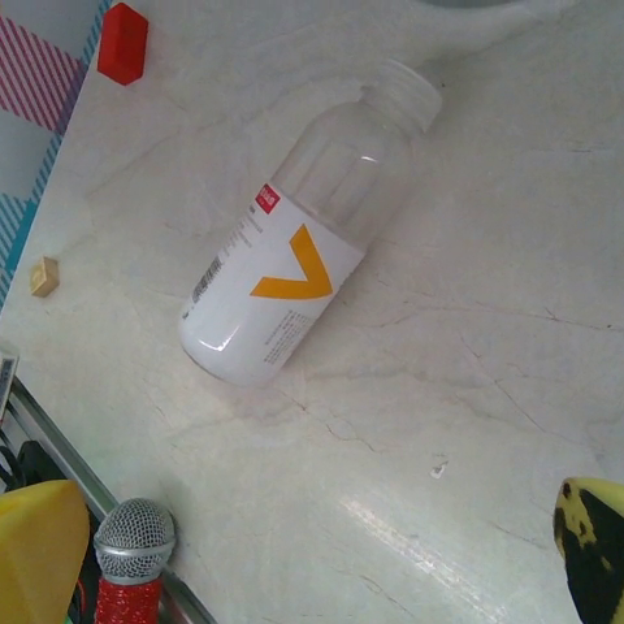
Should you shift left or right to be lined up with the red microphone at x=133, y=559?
left
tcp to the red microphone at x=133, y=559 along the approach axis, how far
5.8 in
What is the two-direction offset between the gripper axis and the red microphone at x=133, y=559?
4.4 in to the left / 8.0 in down
